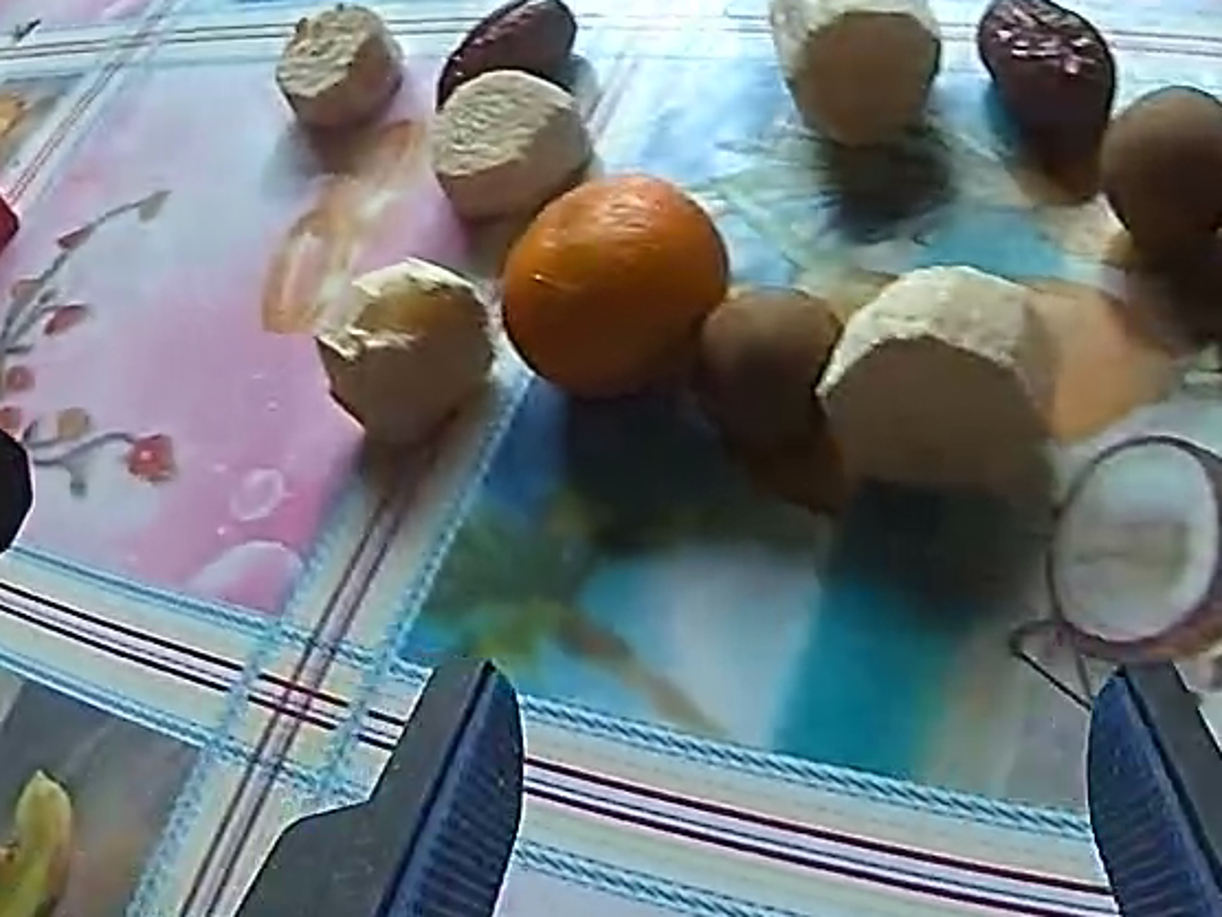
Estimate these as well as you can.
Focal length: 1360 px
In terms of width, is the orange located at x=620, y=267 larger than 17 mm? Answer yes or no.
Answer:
yes
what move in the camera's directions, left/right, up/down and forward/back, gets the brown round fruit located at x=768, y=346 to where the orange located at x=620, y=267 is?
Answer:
20 mm left, then 11 mm up, then 4 mm forward
